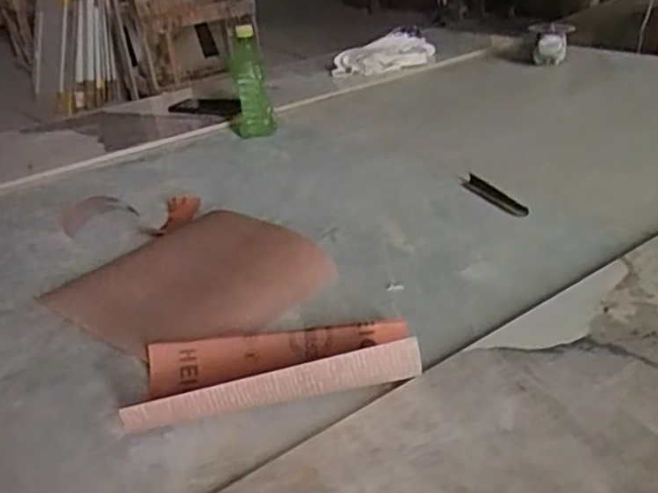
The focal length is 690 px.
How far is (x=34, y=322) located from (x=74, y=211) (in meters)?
0.275

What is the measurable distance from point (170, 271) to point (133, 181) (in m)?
0.409

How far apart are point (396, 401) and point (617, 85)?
3.276 feet

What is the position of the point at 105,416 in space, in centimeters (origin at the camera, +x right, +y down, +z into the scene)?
(-18.8, 14.4, 58.5)

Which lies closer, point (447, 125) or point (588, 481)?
point (588, 481)

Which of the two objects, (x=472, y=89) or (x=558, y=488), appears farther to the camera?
(x=472, y=89)

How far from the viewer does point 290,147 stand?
1.217 metres

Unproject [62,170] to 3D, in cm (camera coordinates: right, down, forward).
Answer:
(-45.3, -13.0, 119.3)

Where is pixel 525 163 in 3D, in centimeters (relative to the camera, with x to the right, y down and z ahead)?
(28.5, -12.0, 98.8)

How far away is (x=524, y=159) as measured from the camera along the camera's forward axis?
39.38 inches

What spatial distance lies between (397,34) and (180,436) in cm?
128.7

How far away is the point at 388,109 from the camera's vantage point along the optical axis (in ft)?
4.368

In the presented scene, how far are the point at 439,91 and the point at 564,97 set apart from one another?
0.855 ft

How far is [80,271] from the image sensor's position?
85.1 centimetres

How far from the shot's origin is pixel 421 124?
3.974 ft

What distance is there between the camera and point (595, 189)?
88.4 centimetres

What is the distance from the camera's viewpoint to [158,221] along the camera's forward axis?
982 mm

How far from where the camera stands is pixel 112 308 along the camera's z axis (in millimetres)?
731

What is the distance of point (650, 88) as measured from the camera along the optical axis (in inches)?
49.46

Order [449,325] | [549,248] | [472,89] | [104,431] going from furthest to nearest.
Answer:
1. [472,89]
2. [549,248]
3. [449,325]
4. [104,431]

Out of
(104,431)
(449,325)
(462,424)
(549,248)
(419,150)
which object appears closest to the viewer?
(462,424)

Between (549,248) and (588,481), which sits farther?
(549,248)

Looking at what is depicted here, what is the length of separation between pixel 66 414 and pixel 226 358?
5.59 inches
